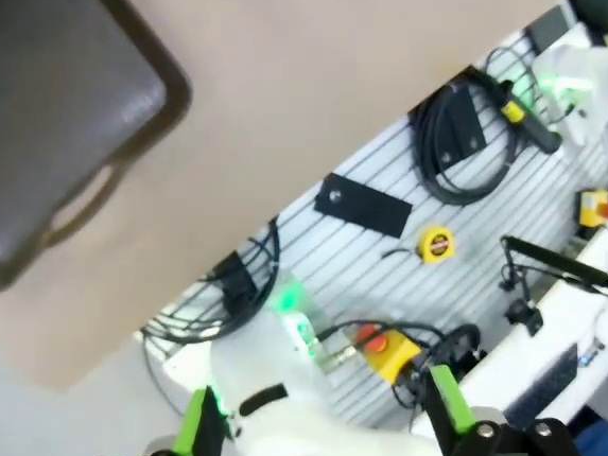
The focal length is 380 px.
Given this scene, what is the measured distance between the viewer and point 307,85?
0.344 m

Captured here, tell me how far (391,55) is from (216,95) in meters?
0.178

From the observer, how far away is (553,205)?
2.334 feet

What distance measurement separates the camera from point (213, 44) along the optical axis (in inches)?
12.07

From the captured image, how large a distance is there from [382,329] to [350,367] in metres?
0.108

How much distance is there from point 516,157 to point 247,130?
1.706 ft

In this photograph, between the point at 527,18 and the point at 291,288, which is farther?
the point at 291,288

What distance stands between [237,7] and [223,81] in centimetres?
7.0

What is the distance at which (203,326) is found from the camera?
0.508 meters

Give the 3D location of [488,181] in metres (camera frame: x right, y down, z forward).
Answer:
(0.329, -0.084, 0.630)

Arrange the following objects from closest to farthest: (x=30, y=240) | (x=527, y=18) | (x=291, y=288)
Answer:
(x=30, y=240), (x=527, y=18), (x=291, y=288)

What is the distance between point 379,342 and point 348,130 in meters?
0.375

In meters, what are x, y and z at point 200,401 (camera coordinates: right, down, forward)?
(-0.034, 0.056, 0.113)

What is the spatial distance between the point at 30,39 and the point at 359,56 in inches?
12.24

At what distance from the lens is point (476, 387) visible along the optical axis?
65.2 centimetres

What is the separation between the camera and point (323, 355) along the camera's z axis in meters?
0.570

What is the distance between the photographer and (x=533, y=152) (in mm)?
649

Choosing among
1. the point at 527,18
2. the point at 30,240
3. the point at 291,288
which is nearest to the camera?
the point at 30,240

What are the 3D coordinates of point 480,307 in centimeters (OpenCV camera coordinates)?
(35.6, 15.7, 71.0)

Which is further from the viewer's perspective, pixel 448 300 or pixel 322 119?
pixel 448 300

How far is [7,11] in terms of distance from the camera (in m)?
0.229

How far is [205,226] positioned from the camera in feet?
1.175

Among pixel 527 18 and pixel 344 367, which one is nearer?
pixel 527 18
